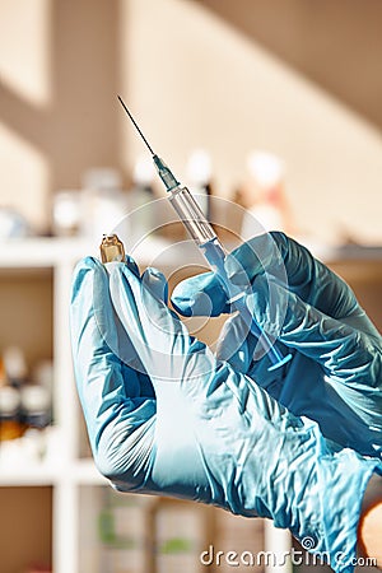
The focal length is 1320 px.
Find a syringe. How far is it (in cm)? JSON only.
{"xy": [210, 248], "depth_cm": 58.9}
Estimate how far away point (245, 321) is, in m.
0.60
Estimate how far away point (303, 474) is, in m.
0.59
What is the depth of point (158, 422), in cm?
60.2
